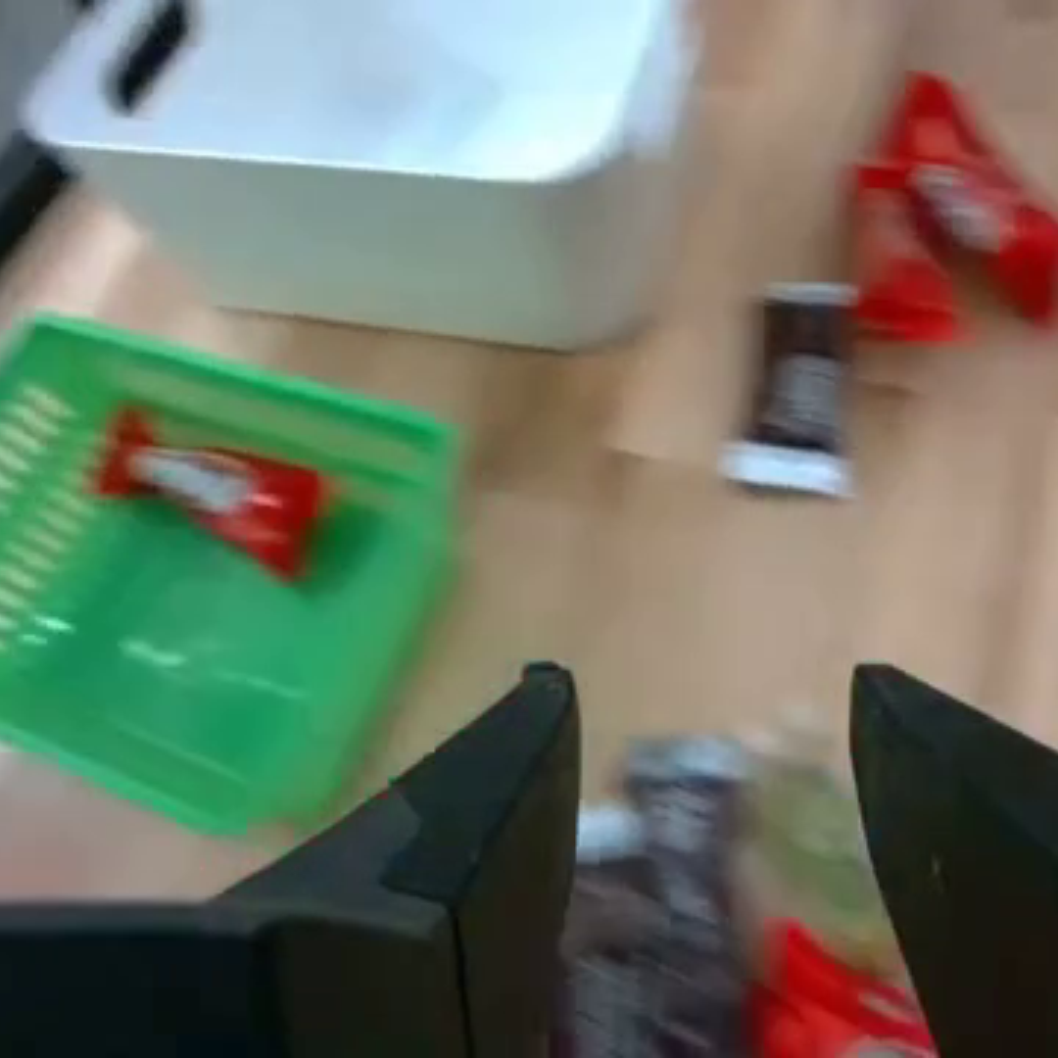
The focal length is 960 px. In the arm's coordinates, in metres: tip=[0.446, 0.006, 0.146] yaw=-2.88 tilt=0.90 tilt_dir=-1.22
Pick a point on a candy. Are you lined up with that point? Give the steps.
Candy: at (689, 886)
Where the gripper would land if it went straight down: (741, 913)
Gap right in the image: about -0.012 m
Gap up in the image: about 0.006 m
Image right, in the arm's axes = (cos(yaw), sin(yaw)) = (cos(-2.88), sin(-2.88)) = (-0.966, -0.259)
Image up, in the arm's axes = (-sin(yaw), cos(yaw)) = (0.259, -0.966)
Move = gap right * image right + gap up * image up = -0.012 * (-0.966, -0.259) + 0.006 * (0.259, -0.966) = (0.013, -0.003) m
Goal = tip + move = (0.446, 0.006) + (0.013, -0.003) = (0.459, 0.003) m
Length of the move = sqrt(0.013^2 + (-0.003)^2) = 0.013 m
Lined up (within 0.02 m)? 0.013 < 0.02, so yes
